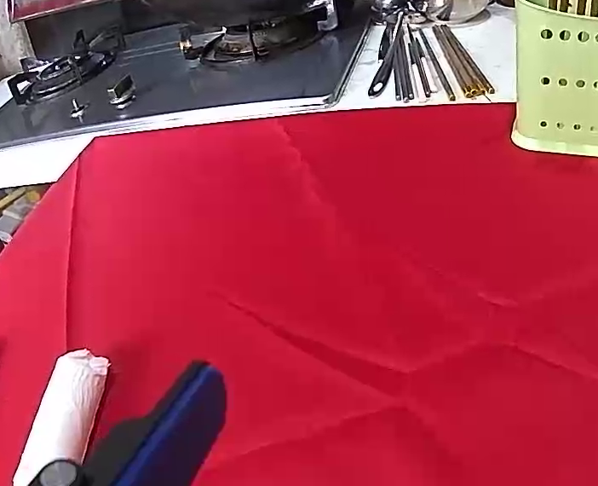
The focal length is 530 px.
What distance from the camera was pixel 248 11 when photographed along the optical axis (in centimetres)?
62.5

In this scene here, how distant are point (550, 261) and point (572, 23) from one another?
182mm

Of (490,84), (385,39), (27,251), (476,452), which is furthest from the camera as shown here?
(385,39)

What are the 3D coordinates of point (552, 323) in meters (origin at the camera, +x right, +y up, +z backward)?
(0.146, -0.049, -0.279)

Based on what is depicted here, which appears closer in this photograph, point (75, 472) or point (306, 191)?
point (75, 472)

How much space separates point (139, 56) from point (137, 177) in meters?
0.43

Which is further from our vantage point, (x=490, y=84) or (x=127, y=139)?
(x=127, y=139)

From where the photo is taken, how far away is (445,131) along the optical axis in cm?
46.2

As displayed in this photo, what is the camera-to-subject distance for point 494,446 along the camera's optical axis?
234 mm

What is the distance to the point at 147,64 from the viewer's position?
0.80 m

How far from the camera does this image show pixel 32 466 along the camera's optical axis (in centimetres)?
24.9

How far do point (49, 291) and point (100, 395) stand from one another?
0.15 meters

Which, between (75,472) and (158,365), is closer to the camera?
(75,472)

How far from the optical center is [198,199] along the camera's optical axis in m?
0.47

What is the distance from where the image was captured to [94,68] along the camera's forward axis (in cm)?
84.2

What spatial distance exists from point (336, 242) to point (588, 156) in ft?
0.74

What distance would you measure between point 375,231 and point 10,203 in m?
0.94

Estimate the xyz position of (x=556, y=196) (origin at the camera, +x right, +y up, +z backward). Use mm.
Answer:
(193, 35, -361)

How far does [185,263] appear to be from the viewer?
401 mm

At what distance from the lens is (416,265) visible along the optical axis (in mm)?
343

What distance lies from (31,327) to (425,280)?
0.31m

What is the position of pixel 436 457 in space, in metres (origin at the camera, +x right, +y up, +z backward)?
(0.063, -0.107, -0.239)

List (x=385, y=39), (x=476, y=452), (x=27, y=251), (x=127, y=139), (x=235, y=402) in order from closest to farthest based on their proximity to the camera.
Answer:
1. (x=476, y=452)
2. (x=235, y=402)
3. (x=27, y=251)
4. (x=127, y=139)
5. (x=385, y=39)
